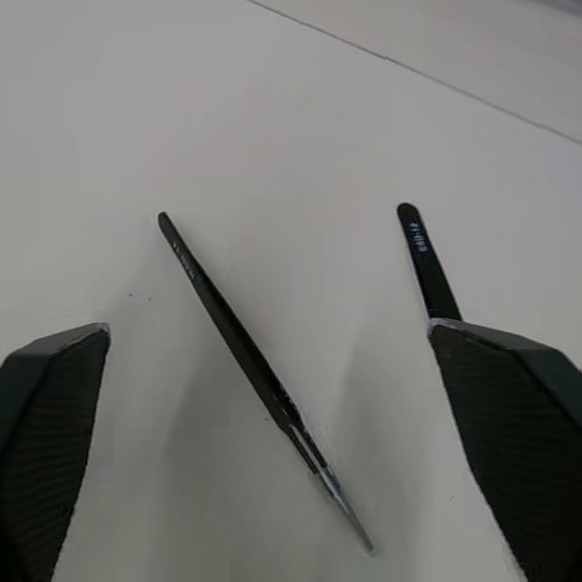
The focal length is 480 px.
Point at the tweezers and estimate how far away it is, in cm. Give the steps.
Pixel: (256, 365)
Edge pixels: (158, 215), (373, 550)
Size in pixels = sqrt((373 - 158)^2 + (550 - 215)^2) = 398 px
True size ≈ 10.7 cm
Depth = focal length * true size / size in pixels = 480 * 10.7 / 398 = 12.9 cm
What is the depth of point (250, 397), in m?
0.125
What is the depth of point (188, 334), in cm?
13.1
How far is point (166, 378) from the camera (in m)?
0.124
